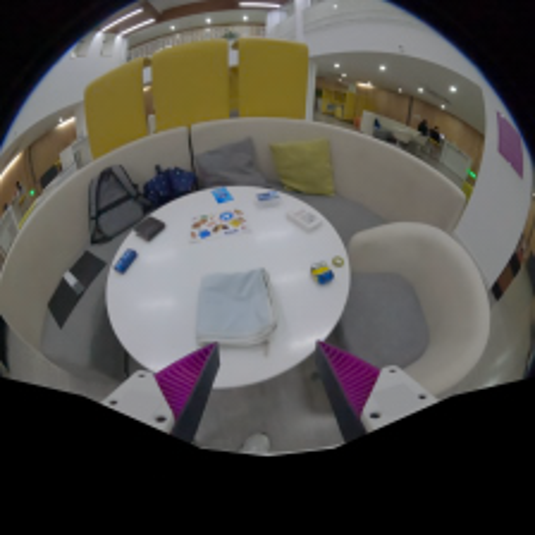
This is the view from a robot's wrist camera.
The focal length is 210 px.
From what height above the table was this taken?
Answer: 471mm
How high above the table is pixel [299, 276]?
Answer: 0mm
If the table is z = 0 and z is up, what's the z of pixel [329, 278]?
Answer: 15mm
